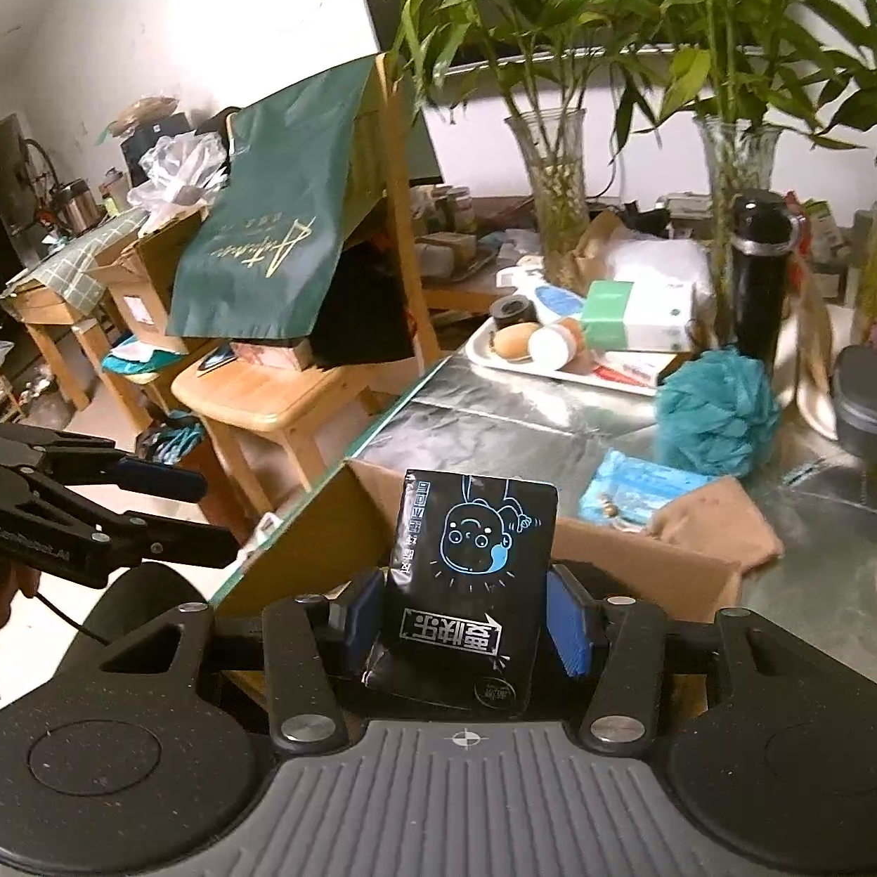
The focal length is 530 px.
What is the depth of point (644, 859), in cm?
3.6
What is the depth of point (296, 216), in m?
0.802
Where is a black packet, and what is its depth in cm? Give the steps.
Pixel: (470, 558)
Opposite edges: (443, 705), (485, 477)
Size in pixels = √((485 - 443)² + (705 - 477)²) = 232 px
True size ≈ 5.9 cm
Depth = focal length · true size / size in pixels = 530 · 5.9 / 232 = 13.5 cm
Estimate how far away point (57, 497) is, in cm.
16.1
